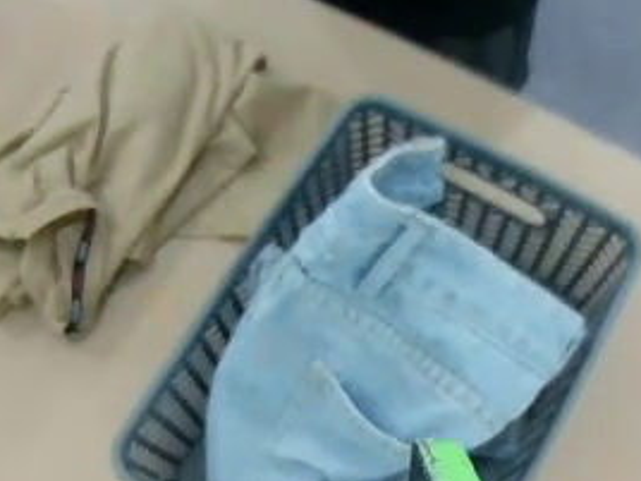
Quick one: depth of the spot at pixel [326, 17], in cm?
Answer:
75.4 cm.
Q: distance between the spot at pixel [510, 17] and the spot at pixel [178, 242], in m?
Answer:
0.377 m.
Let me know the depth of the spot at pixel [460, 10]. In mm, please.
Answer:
751 mm.
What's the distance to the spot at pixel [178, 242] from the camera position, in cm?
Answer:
66.5 cm.
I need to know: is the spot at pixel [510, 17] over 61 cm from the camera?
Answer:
Yes.
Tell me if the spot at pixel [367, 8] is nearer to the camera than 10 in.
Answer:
No.
